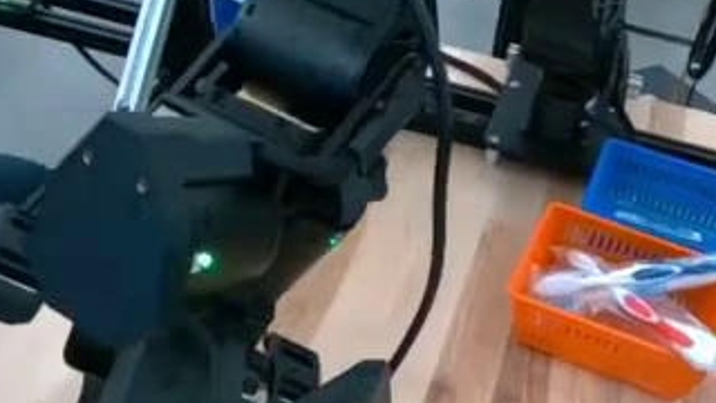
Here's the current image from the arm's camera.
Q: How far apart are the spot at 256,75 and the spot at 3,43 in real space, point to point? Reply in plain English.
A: About 231.0 cm apart.
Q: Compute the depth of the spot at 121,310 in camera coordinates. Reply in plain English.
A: It's roughly 25.1 cm from the lens.
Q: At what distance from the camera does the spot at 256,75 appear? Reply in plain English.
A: 30.2 cm, roughly.
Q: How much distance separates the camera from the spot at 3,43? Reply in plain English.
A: The camera is 236.5 cm from the spot at 3,43.
